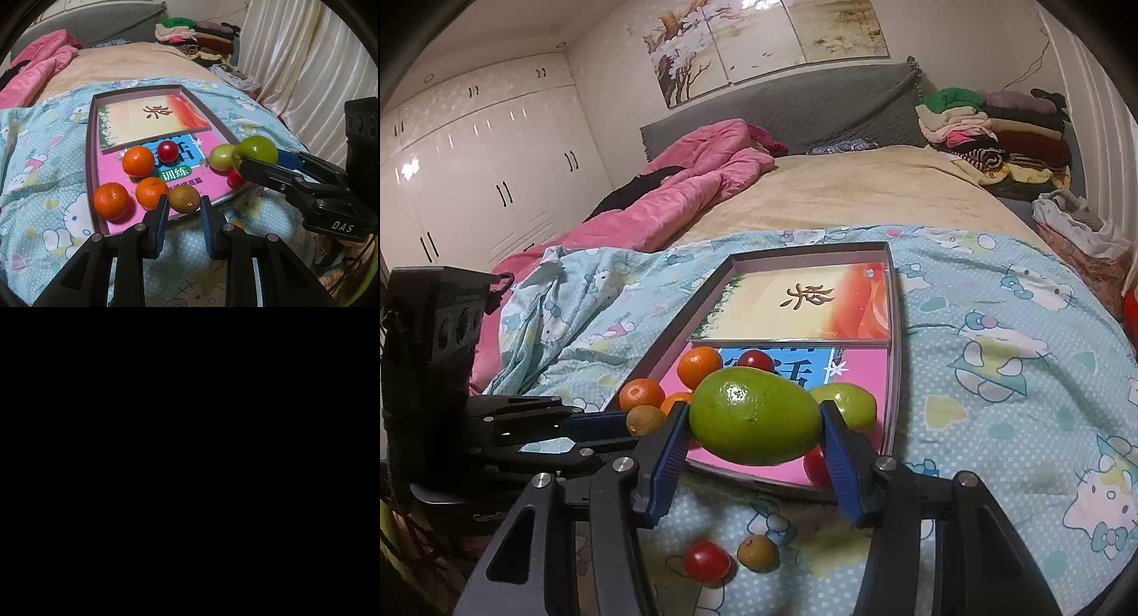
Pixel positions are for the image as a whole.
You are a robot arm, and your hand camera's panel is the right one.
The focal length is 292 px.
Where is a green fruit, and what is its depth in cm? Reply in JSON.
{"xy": [754, 416], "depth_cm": 9.6}
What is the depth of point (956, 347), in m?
0.198
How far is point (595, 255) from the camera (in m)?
0.511
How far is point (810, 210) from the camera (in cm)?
59.7
